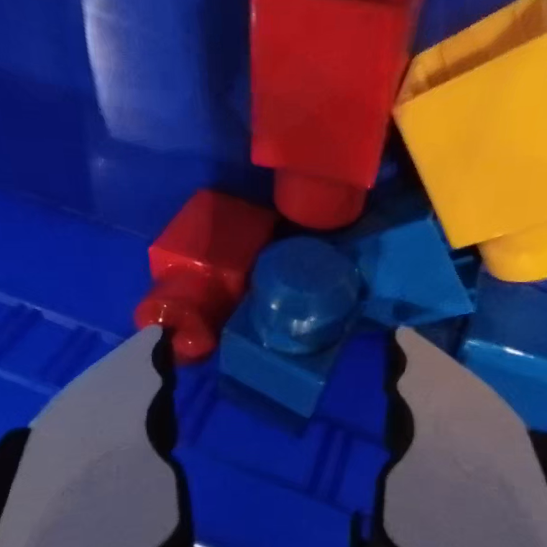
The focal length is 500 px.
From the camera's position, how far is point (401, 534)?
66 mm

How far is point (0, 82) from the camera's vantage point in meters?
0.187

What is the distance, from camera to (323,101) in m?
0.117

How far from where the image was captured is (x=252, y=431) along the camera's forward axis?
0.152 meters

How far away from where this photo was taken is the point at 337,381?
16.8 centimetres

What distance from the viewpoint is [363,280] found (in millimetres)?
142

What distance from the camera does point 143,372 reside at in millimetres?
104
